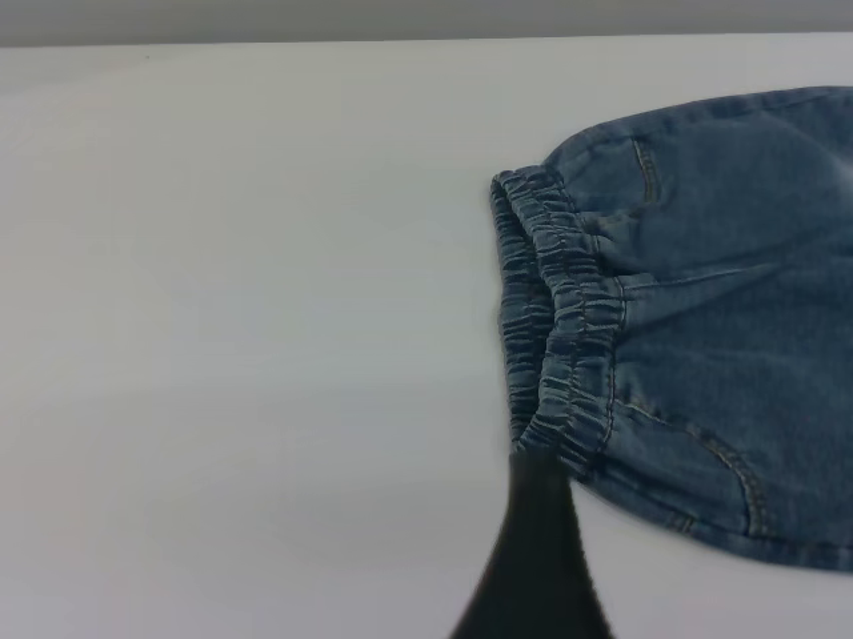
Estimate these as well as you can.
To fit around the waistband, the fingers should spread 7.5cm.
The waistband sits 49.5cm from the camera.
